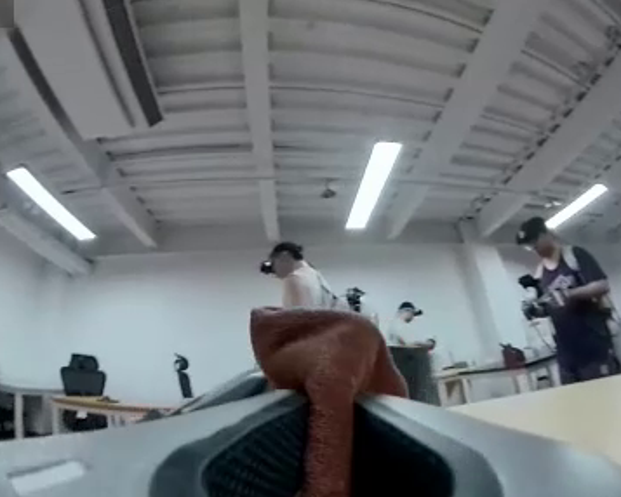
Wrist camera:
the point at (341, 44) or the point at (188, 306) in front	The point at (341, 44).
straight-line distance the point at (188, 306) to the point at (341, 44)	3.37 meters.
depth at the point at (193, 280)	3.48 meters.
